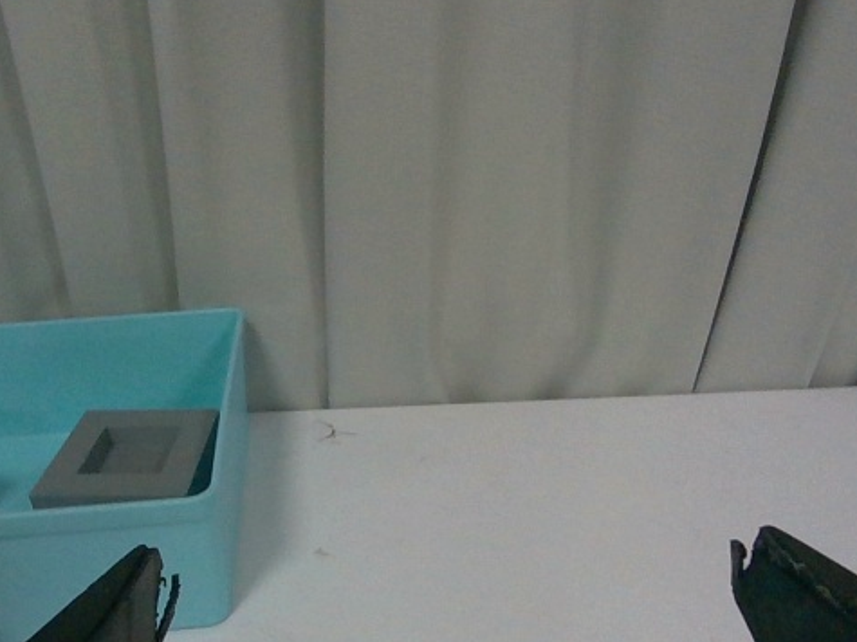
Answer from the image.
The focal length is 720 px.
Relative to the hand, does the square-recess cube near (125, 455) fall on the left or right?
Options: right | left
left
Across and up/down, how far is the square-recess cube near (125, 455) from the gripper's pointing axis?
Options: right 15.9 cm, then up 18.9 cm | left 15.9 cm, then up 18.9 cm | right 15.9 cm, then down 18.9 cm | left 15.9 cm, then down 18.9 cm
left 15.9 cm, then down 18.9 cm
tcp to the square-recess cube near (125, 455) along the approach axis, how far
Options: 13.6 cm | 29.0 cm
29.0 cm
